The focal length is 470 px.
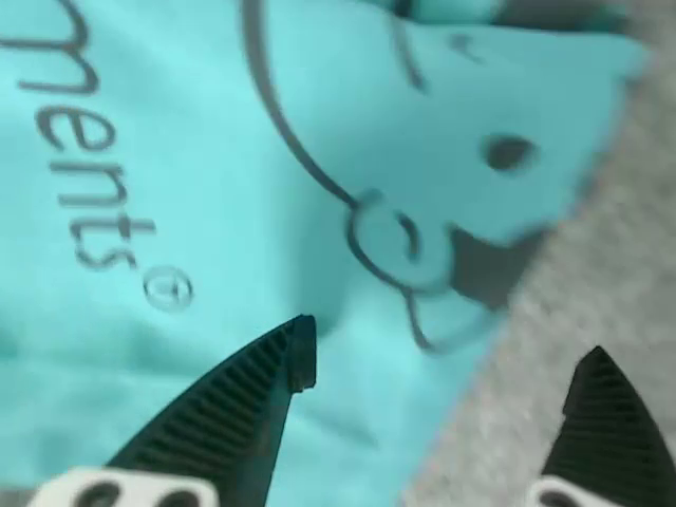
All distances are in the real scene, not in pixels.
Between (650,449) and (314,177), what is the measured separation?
0.285ft

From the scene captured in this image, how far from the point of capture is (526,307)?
139mm

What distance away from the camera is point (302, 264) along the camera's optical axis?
0.126 m

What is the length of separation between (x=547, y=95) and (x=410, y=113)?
31 mm

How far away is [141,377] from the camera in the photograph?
5.92 inches

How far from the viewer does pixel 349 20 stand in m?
0.099

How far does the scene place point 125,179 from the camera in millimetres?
120

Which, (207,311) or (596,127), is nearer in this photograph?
(596,127)

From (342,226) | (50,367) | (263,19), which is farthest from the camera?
(50,367)

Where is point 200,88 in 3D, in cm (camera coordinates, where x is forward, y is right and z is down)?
(10.8, -3.3, -3.7)

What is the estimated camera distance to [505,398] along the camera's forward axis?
15.8cm

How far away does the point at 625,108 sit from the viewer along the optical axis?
4.29 inches

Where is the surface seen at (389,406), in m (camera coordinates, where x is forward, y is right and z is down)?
(0.161, 0.014, 0.051)

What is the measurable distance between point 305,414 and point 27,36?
0.130 meters

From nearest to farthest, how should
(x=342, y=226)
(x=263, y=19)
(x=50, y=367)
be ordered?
(x=263, y=19), (x=342, y=226), (x=50, y=367)

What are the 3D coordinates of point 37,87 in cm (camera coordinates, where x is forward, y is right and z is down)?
(10.6, -7.0, -3.7)

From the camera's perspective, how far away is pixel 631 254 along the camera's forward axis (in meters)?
0.129

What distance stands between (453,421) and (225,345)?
8.2cm

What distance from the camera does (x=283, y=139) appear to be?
114 millimetres

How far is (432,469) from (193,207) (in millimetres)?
128

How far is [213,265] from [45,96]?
0.055 meters

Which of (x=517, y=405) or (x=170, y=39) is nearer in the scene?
(x=170, y=39)

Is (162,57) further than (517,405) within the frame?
No
